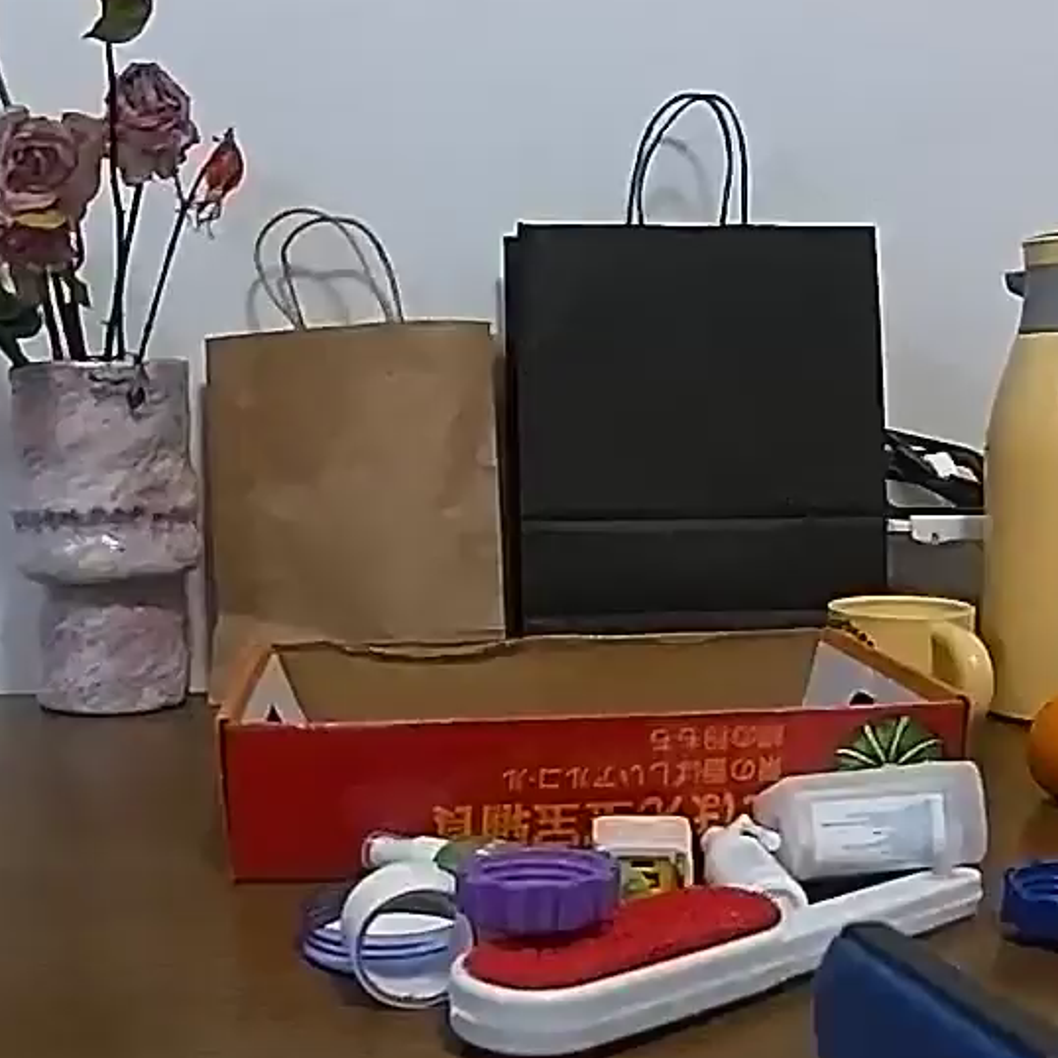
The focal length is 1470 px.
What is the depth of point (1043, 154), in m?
1.044
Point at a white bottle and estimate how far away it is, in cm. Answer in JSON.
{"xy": [872, 822], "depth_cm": 54.6}
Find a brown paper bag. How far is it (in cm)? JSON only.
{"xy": [351, 482], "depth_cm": 102.3}
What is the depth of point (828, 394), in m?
0.956
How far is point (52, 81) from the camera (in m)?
1.063
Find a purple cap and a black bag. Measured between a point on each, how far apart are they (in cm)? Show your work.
Purple cap: pixel (537, 893), depth ≈ 46.0 cm
Black bag: pixel (691, 421), depth ≈ 96.5 cm
Offset across the image ≈ 26.4 cm
Depth offset = 96.5 - 46.0 = 50.5 cm
Straight-line distance = √(offset across the image² + depth offset²) = √(26.4² + 50.5²) = 57.0 cm
